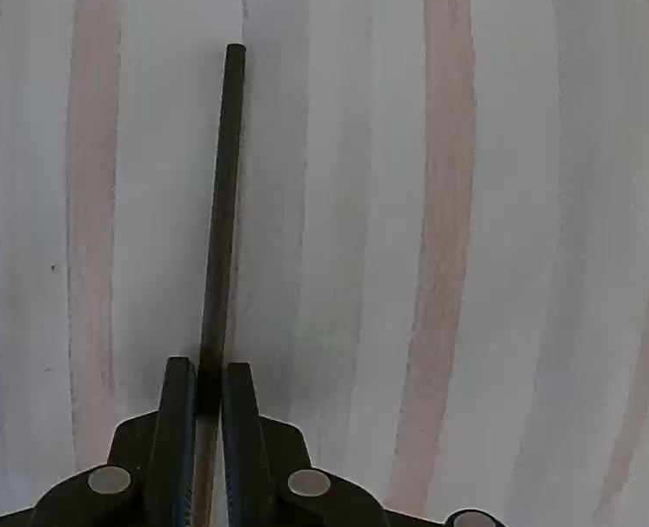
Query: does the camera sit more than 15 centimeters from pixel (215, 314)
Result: No.
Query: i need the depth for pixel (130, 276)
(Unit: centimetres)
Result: About 11.7 centimeters.
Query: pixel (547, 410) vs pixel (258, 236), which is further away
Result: Pixel (547, 410).
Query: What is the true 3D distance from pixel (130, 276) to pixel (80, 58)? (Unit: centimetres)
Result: About 5.2 centimeters.
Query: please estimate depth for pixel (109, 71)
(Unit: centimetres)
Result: About 10.8 centimeters.
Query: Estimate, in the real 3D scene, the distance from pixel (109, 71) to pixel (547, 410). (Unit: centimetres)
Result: About 14.5 centimeters.
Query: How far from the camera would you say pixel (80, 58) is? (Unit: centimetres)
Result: About 10.6 centimeters.
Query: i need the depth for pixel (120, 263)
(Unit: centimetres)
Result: About 11.6 centimeters.
